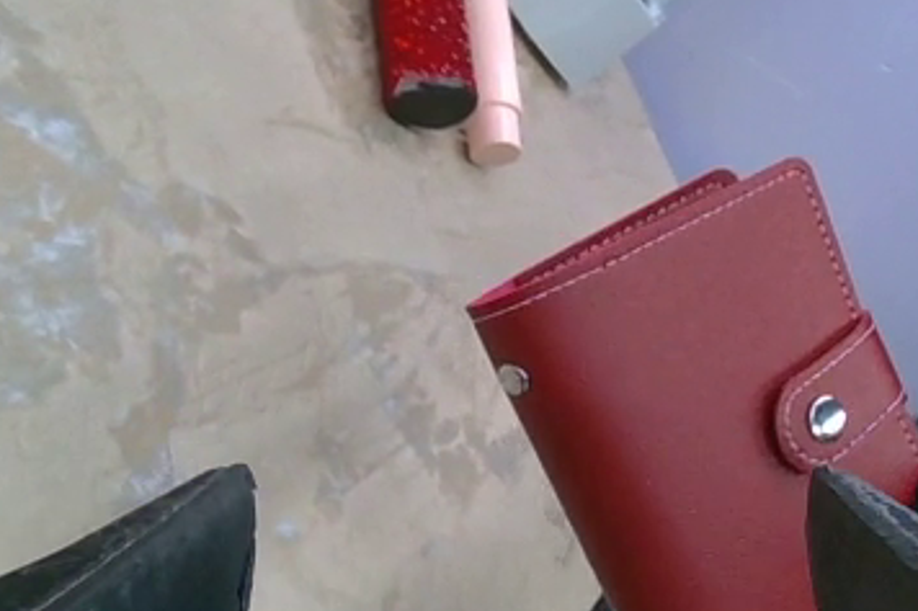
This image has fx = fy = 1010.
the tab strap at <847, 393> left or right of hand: Right
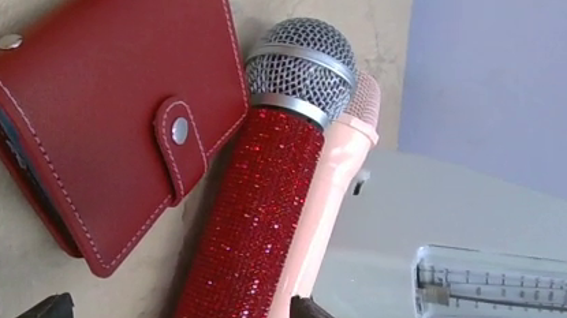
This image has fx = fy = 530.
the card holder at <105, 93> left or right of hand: Left
